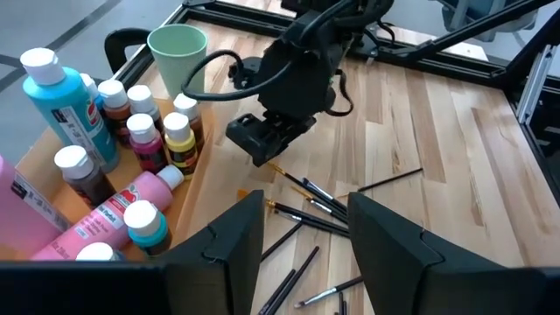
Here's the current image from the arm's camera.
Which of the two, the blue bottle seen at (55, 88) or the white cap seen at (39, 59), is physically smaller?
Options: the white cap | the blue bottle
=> the white cap
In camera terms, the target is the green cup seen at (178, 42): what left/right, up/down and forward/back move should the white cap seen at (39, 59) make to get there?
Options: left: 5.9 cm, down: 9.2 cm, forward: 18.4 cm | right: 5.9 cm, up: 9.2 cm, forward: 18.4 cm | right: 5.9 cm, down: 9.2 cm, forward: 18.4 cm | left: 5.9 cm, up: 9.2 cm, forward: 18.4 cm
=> right: 5.9 cm, up: 9.2 cm, forward: 18.4 cm
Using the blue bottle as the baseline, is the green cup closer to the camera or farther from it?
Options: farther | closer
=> farther
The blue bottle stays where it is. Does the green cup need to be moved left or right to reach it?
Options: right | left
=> left
